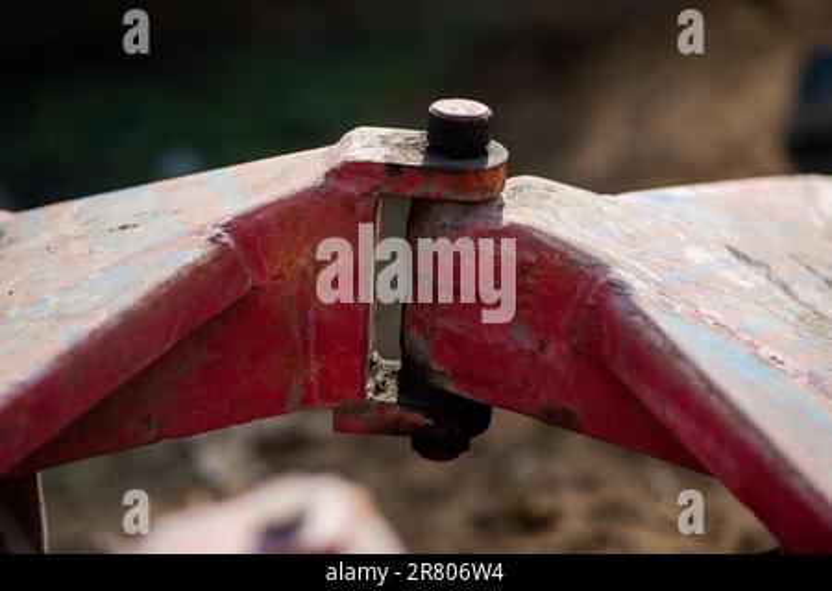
The estimated distance from point (x=559, y=316) to the bolt nut at (x=459, y=128) is 11 cm.
The real-world distance between point (x=712, y=353) and point (x=167, y=296) is approximately 26 cm.
In camera coordinates, point (x=712, y=353) has a depth of 89 cm.
